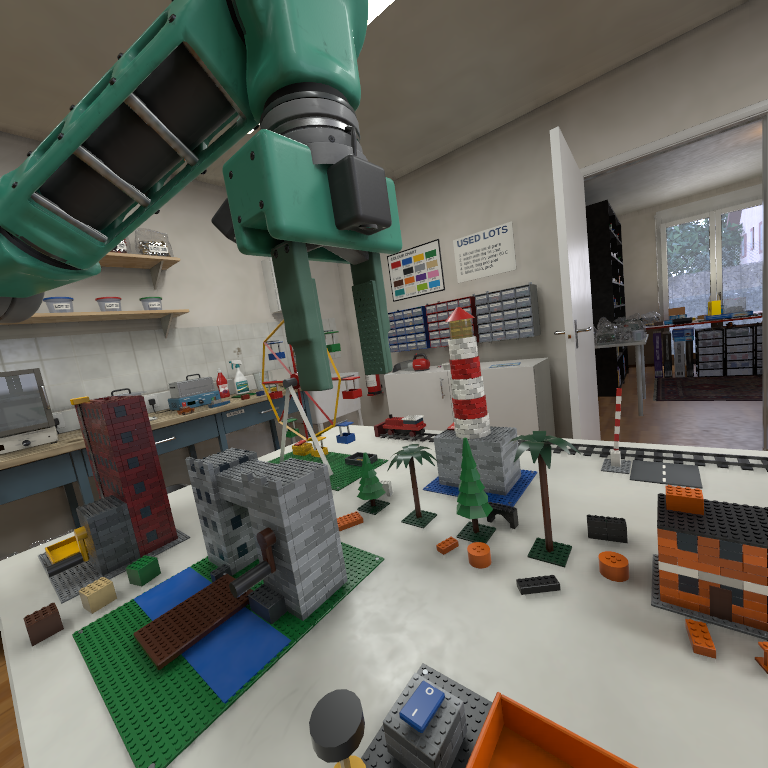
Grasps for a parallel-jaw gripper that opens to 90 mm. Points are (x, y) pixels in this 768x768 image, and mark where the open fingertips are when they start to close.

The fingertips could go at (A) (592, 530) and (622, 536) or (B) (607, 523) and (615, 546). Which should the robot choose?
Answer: B

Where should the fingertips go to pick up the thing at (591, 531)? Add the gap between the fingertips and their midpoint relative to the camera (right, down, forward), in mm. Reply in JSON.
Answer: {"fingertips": [[578, 530], [637, 537]], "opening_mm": 72, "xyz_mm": [322, 217, 498]}

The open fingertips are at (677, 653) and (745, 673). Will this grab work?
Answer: No

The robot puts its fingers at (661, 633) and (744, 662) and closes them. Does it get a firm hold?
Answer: Yes

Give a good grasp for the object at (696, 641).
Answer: [[670, 635], [733, 653]]

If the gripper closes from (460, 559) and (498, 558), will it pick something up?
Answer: Yes

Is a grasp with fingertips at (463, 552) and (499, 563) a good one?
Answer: Yes

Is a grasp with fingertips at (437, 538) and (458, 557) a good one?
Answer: Yes

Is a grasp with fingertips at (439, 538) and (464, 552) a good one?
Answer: Yes

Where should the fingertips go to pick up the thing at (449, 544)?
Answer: [[429, 558], [464, 537]]

